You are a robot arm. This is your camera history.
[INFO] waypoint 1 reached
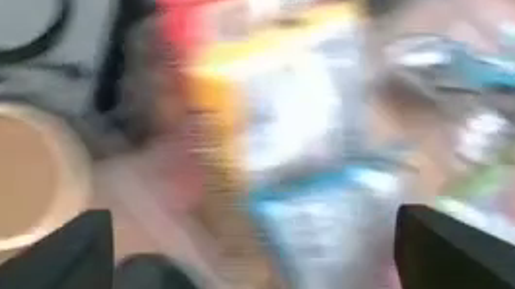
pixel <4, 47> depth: 1.36 m
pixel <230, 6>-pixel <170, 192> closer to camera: Pixel <230, 6>
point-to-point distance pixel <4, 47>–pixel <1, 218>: 1.29 m
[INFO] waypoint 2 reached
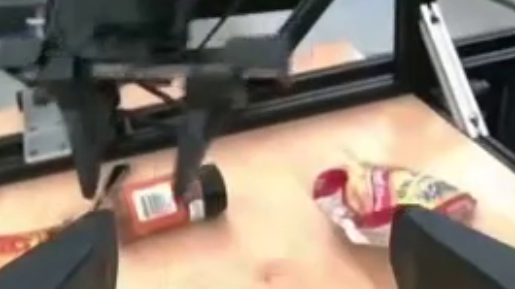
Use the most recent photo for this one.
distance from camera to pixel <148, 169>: 0.63 m
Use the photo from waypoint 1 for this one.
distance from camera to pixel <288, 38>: 0.29 m
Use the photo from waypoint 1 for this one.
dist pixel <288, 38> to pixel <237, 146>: 0.05 m
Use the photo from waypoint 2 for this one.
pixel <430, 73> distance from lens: 0.72 m
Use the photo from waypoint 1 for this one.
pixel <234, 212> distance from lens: 0.30 m
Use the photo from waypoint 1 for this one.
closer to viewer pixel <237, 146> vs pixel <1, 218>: Pixel <1, 218>
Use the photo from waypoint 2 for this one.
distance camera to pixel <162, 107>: 0.70 m
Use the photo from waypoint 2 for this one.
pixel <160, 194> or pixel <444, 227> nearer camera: Pixel <444, 227>
